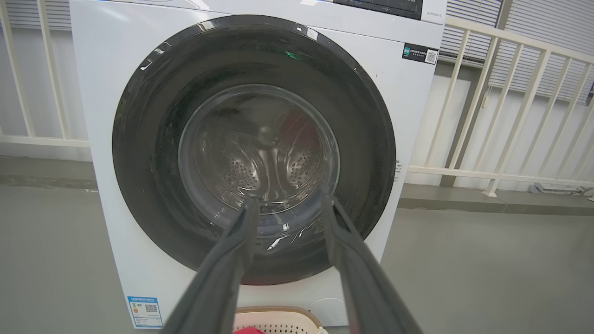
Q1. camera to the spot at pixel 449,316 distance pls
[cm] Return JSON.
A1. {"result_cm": 65.9}

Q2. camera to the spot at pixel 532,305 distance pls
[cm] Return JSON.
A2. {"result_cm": 71.2}

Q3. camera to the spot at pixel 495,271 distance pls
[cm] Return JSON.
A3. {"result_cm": 87.3}

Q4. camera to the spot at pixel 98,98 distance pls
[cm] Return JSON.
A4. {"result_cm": 34.2}

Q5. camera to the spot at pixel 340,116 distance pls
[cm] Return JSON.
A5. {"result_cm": 36.9}

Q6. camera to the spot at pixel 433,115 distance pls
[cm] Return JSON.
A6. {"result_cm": 132.5}

